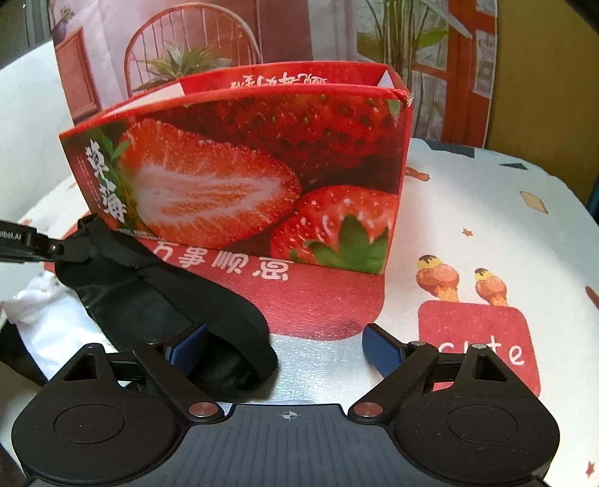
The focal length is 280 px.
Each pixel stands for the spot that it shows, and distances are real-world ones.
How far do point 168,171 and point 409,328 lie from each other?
0.202 m

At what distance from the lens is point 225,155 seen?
16.6 centimetres

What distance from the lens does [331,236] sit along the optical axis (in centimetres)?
18.8

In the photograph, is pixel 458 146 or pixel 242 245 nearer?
pixel 242 245

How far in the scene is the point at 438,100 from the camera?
1.488 feet

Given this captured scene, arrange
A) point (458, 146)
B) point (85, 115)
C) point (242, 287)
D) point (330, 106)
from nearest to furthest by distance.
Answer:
1. point (330, 106)
2. point (242, 287)
3. point (458, 146)
4. point (85, 115)

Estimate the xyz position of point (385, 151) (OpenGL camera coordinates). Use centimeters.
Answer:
(5.3, 5.8, -13.5)

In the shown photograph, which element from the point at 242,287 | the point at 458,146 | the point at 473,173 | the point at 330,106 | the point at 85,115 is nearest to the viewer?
the point at 330,106

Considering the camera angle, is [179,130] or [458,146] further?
[458,146]

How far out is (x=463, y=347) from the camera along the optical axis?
0.149 metres

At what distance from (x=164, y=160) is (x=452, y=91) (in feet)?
1.877

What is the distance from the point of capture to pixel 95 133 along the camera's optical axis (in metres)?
0.180

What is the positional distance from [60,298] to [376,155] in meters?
0.304

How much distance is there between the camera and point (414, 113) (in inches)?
19.47

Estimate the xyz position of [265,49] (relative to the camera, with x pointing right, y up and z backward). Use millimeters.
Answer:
(-43, 462, -484)

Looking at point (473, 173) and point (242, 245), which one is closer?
point (242, 245)

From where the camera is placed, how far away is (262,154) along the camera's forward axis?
15.9cm

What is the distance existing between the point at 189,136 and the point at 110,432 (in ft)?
0.558

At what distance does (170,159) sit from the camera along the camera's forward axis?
0.180m

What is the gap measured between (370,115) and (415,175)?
8.73 inches

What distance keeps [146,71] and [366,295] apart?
0.781 metres

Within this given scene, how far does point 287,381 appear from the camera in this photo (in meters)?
0.148

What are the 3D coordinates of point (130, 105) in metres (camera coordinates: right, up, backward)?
(-0.197, 0.197, -0.274)
